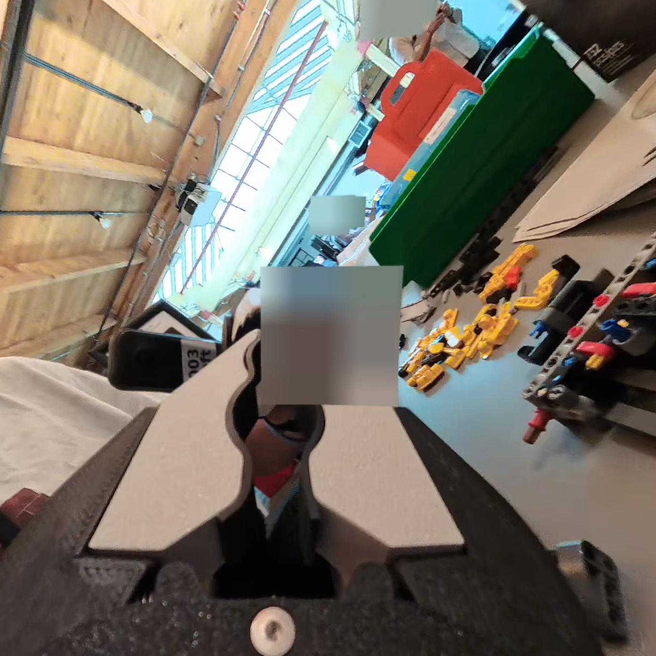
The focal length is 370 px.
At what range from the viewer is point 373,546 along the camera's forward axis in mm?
61

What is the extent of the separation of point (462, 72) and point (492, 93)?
1053 mm

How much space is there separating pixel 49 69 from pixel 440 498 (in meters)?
4.129

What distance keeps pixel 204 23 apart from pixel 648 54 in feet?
17.045

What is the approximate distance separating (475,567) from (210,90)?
587.5 cm

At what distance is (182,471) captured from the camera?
0.071 metres

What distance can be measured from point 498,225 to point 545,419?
340mm

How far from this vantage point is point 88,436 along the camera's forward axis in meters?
0.331

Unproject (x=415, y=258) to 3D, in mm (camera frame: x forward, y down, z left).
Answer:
(548, -89, -114)

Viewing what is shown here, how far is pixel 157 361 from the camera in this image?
0.263 metres

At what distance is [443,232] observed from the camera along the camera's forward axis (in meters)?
0.538

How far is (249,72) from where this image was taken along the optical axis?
4.960 metres

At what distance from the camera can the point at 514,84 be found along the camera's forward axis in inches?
19.17

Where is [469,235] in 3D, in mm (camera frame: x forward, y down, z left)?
(540, -115, -180)

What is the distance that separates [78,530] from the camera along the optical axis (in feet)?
0.187

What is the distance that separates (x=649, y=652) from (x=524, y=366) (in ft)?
0.514

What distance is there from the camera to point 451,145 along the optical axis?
1.668 feet

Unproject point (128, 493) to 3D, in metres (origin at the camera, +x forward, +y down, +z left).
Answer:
(0.065, 0.032, 0.039)
